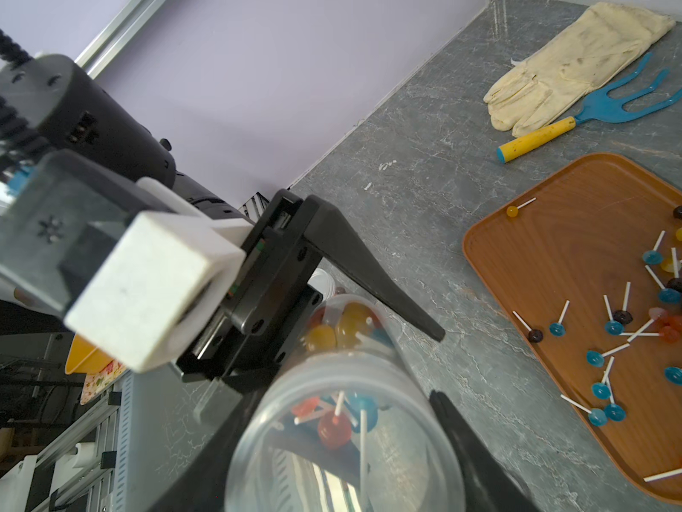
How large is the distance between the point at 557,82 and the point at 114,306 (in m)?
0.61

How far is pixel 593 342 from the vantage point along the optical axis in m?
0.31

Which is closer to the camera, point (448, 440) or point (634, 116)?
point (448, 440)

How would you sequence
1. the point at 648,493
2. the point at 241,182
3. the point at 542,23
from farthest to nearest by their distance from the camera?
1. the point at 241,182
2. the point at 542,23
3. the point at 648,493

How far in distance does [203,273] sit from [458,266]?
1.348 feet

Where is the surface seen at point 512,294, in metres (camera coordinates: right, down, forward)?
(0.219, 0.045, 0.369)

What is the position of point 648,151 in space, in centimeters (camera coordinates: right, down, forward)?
(38.8, -12.3, 36.0)

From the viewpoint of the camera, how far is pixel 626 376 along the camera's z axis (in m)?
0.29

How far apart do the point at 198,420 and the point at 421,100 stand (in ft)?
2.42

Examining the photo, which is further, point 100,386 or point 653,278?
point 100,386

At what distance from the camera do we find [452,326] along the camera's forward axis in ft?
1.29

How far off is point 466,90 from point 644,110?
263mm

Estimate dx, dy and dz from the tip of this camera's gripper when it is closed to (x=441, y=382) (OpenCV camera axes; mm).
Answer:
(129, 103, 276)

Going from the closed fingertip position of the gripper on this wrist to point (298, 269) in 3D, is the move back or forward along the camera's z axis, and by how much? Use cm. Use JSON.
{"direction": "forward", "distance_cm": 3.3}

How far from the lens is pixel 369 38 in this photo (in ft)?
1.98

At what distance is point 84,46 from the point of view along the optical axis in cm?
45.3

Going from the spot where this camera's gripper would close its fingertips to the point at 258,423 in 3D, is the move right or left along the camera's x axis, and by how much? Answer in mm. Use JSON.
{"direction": "left", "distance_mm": 21}

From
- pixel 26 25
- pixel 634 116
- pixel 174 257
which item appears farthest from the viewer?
pixel 26 25

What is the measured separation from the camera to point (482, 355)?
362 millimetres

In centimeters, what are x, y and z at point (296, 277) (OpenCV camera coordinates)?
(-2.0, 0.9, 13.1)

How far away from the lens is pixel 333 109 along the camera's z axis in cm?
66.7

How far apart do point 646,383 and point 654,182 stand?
0.707 feet

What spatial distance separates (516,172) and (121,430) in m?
0.92

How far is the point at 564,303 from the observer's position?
0.34 m

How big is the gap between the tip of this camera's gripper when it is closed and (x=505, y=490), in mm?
50

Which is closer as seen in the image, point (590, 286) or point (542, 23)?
point (590, 286)

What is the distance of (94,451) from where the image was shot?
2.165ft
